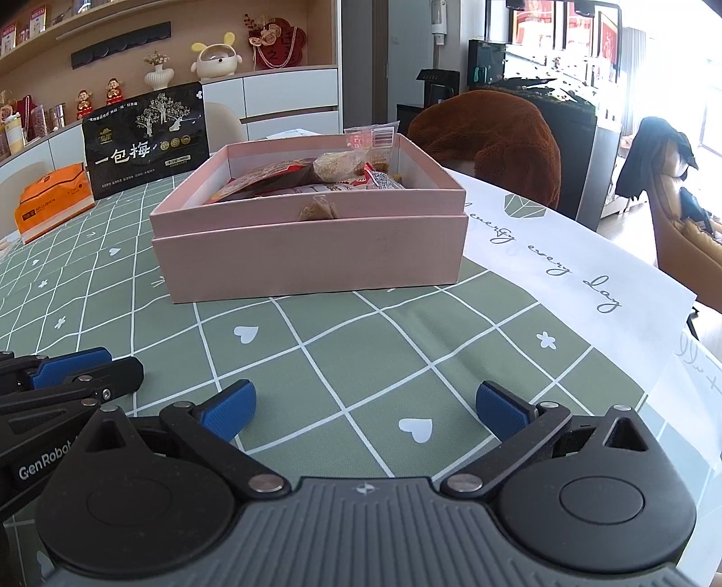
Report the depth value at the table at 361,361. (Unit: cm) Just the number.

17.4

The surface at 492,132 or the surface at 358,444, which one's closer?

surface at 358,444

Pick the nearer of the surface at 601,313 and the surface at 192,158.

surface at 601,313

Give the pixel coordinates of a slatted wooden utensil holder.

no slatted wooden utensil holder visible

